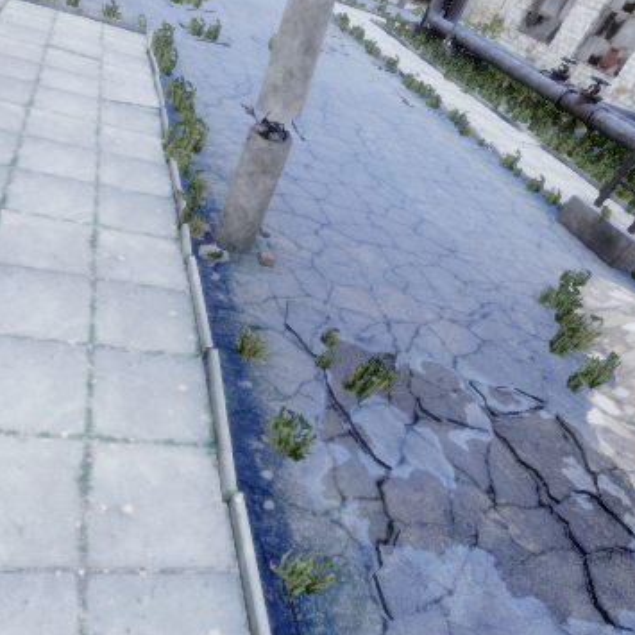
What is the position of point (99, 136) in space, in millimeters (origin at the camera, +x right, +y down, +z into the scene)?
(-3175, -2617, 7892)

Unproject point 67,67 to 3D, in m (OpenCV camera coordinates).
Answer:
(-4.45, -4.43, 9.57)

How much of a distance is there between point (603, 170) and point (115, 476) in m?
18.5

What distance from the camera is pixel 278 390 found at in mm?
5219

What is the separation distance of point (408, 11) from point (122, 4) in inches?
1174

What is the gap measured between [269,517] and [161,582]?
0.95 meters

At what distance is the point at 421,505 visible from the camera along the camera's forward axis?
485cm

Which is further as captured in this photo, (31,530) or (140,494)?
(140,494)

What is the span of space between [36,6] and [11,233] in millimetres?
9207

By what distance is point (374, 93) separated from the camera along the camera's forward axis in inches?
649

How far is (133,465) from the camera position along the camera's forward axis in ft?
12.9

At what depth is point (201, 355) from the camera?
516cm

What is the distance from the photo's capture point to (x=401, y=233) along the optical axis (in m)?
9.24

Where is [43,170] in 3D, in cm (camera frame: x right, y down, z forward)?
(-337, -181, 658)

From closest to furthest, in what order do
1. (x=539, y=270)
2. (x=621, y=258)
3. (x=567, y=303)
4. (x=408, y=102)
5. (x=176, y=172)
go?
1. (x=176, y=172)
2. (x=567, y=303)
3. (x=539, y=270)
4. (x=621, y=258)
5. (x=408, y=102)

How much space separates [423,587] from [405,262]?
5.05m

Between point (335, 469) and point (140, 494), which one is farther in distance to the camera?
point (335, 469)

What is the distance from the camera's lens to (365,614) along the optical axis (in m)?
3.86

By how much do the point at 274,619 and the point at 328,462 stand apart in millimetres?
1457

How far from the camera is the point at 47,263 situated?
17.3 ft

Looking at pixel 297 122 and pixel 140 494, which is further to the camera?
pixel 297 122

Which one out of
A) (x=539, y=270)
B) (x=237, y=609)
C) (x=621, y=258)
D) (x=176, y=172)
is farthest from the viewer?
(x=621, y=258)

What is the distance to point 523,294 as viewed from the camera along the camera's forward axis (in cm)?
913
